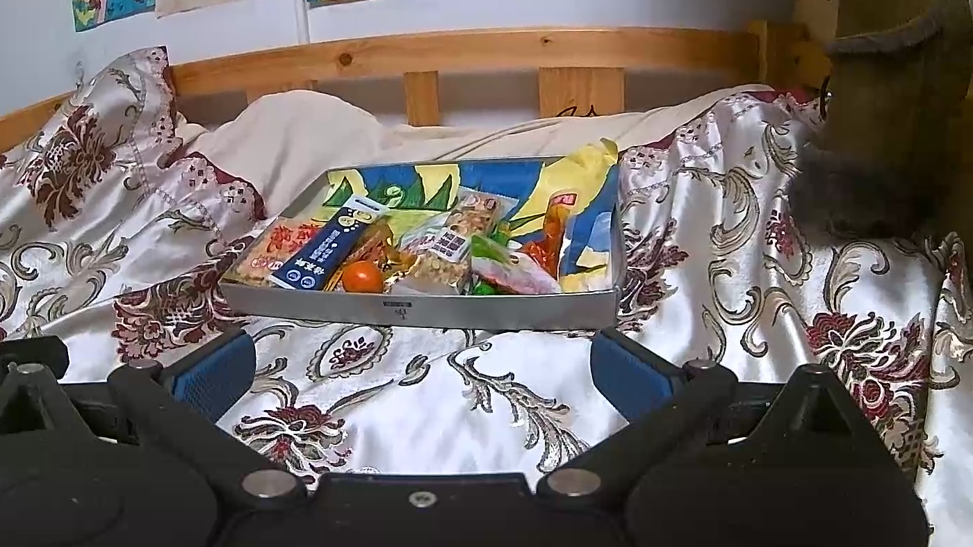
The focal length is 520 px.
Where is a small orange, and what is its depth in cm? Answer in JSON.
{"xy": [361, 276], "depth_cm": 41.4}
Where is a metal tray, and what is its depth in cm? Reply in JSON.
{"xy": [592, 311], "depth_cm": 35.6}
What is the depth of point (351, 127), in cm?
69.6
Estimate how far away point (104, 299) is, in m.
0.399
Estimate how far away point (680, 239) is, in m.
0.395
